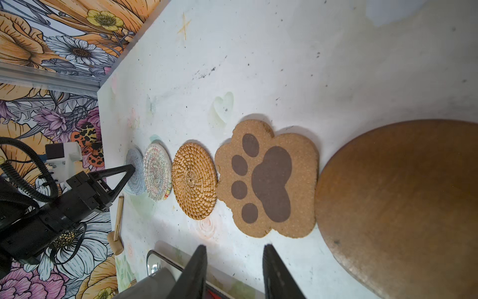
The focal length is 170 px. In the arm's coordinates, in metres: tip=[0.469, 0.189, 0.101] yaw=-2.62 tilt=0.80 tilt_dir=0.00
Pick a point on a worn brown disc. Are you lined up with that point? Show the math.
Worn brown disc: pixel (397, 190)
Spot straight below the gripper: (289, 210)
Offset right in the image ≈ 0.069 m
Offset up in the image ≈ 0.030 m
Image right, in the arm's axes = (cos(yaw), sin(yaw)) = (cos(-2.62), sin(-2.62)) = (-0.867, -0.498)
Image up, in the arm's axes = (-sin(yaw), cos(yaw)) = (0.498, -0.867)
Move = offset right * image right + offset up * image up = 0.069 * (-0.867, -0.498) + 0.030 * (0.498, -0.867) = (-0.045, -0.060) m
New position = tip + move = (0.469, 0.189) + (-0.045, -0.060) = (0.424, 0.129) m
Length of the move = sqrt((-0.045)^2 + (-0.060)^2) = 0.075 m
Lined up (within 0.02 m)? 0.075 >= 0.02, so no
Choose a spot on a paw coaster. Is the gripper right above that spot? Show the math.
Paw coaster: pixel (268, 166)
Spot straight below the gripper: (289, 210)
Offset right in the image ≈ -0.023 m
Offset up in the image ≈ 0.035 m
Image right, in the arm's axes = (cos(yaw), sin(yaw)) = (cos(-2.62), sin(-2.62)) = (-0.867, -0.498)
Image up, in the arm's axes = (-sin(yaw), cos(yaw)) = (0.498, -0.867)
Move = offset right * image right + offset up * image up = -0.023 * (-0.867, -0.498) + 0.035 * (0.498, -0.867) = (0.037, -0.019) m
New position = tip + move = (0.469, 0.189) + (0.037, -0.019) = (0.506, 0.170) m
Length of the move = sqrt(0.037^2 + (-0.019)^2) = 0.042 m
Lined up (within 0.02 m)? 0.042 >= 0.02, so no
